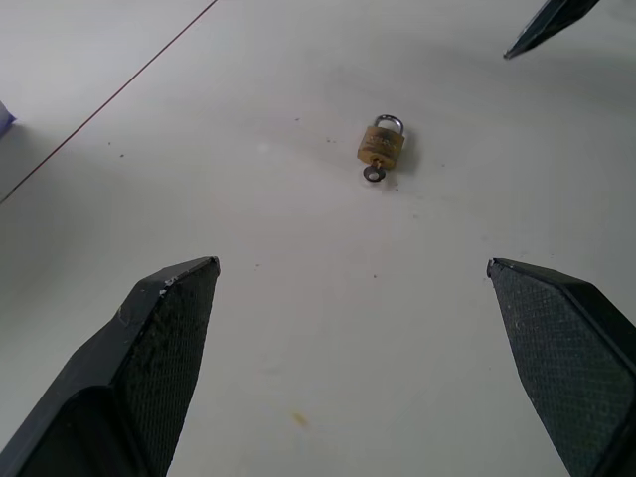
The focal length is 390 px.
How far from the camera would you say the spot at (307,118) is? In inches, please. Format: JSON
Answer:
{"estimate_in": 10.4}
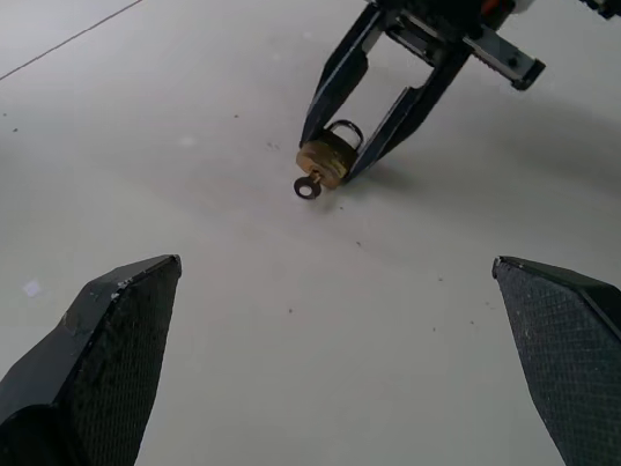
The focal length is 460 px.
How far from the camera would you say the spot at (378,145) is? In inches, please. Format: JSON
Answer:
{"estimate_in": 8.6}
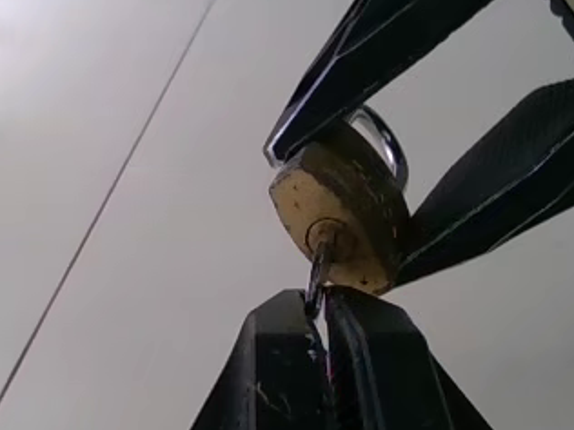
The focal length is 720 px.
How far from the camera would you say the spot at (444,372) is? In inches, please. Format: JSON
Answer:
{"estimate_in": 2.9}
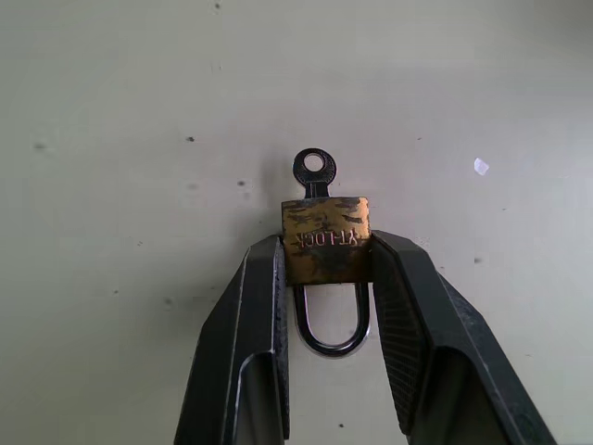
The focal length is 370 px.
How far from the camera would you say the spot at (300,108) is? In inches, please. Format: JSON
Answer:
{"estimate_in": 4.7}
